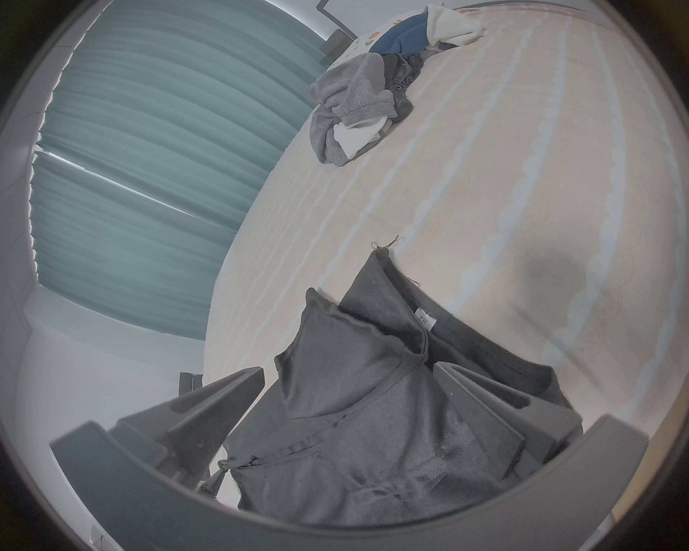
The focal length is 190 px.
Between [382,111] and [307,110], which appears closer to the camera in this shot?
[382,111]

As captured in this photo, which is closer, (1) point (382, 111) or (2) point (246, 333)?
(1) point (382, 111)

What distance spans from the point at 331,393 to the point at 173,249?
193.0cm

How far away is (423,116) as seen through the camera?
0.21 meters

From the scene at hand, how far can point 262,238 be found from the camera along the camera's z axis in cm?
56.5

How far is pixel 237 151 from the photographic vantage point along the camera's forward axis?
1.11 meters

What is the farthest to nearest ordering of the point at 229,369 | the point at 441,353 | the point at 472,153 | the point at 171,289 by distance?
the point at 171,289 > the point at 229,369 > the point at 472,153 > the point at 441,353

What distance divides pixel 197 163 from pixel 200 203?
32.7cm

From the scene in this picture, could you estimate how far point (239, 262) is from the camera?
2.484ft

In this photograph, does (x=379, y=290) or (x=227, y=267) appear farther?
(x=227, y=267)

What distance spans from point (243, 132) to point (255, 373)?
160.3 centimetres

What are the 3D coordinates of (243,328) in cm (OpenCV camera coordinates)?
(-26.1, 14.0, 44.3)

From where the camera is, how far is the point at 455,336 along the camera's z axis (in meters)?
0.12

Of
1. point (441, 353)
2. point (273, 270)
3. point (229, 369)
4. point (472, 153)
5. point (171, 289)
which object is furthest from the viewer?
point (171, 289)

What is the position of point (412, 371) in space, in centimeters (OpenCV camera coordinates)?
(5.3, 7.4, 12.9)

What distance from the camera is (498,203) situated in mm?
121

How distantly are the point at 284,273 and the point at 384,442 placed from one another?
31.0 centimetres

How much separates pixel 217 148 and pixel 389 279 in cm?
159.2

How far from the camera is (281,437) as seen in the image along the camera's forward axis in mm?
210

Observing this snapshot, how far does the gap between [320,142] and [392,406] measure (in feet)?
1.49

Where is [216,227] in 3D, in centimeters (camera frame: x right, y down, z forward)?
(-109.2, -41.1, 138.5)

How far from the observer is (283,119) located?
1094 mm

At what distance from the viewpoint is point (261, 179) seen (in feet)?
4.29
